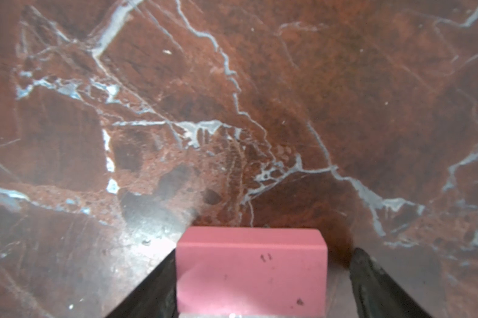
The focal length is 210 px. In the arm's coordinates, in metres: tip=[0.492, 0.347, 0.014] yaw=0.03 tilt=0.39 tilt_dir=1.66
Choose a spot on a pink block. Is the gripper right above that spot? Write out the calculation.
Pink block: at (250, 268)
Going straight down, the gripper lands at: (263, 256)
Offset right in the picture ~ -0.005 m
Offset up in the picture ~ 0.003 m
Picture right, in the arm's axes = (cos(yaw), sin(yaw)) = (cos(0.03), sin(0.03)) = (1.000, 0.030)
Picture up, in the arm's axes = (-sin(yaw), cos(yaw)) = (-0.030, 1.000)
Move = offset right * picture right + offset up * picture up = -0.005 * (1.000, 0.030) + 0.003 * (-0.030, 1.000) = (-0.005, 0.003) m
New position = tip + move = (0.492, 0.347) + (-0.005, 0.003) = (0.487, 0.350) m
Length of the move = sqrt((-0.005)**2 + 0.003**2) = 0.006 m
Lined up (within 0.02 m)? 0.006 < 0.02, so yes
